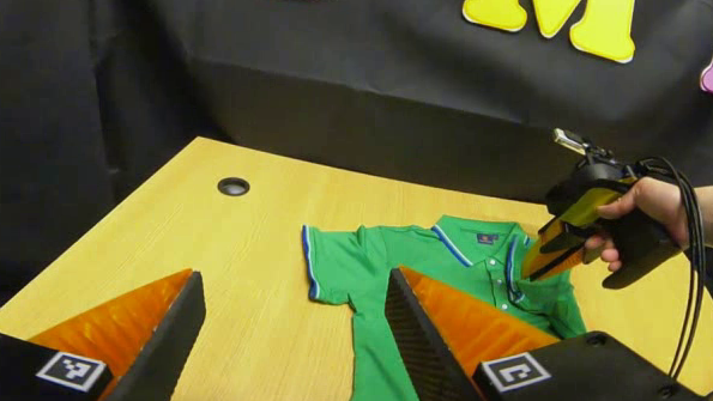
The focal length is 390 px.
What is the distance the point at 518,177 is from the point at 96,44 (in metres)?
0.87

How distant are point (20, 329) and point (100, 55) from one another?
56.5 centimetres

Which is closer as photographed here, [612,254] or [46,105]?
[612,254]

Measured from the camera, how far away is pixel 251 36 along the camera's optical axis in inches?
23.45

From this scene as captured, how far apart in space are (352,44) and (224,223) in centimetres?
39.4

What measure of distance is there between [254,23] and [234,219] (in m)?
0.39

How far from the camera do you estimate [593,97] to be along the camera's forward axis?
0.59 metres

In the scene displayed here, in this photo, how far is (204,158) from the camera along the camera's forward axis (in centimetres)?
68.2

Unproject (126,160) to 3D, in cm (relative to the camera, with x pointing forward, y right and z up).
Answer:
(73.5, -50.5, 7.9)

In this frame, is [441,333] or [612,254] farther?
[612,254]

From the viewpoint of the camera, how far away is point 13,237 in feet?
1.76

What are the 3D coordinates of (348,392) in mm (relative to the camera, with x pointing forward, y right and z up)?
(351, -1, -227)

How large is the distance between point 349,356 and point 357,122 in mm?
461

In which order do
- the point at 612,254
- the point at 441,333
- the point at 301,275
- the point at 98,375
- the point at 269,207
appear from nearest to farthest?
the point at 98,375 < the point at 441,333 < the point at 612,254 < the point at 301,275 < the point at 269,207

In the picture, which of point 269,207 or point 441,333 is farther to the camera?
point 269,207

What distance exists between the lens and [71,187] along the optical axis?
61.9 centimetres

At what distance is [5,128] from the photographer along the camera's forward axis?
43.5 cm

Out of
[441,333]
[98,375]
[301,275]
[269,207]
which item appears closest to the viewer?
[98,375]

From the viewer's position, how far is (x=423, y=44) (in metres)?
0.59

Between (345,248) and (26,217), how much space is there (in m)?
0.62

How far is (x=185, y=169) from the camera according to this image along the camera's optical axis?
25.09 inches

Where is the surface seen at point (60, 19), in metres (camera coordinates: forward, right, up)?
(0.428, -0.494, 0.319)

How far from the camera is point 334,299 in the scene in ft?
1.51
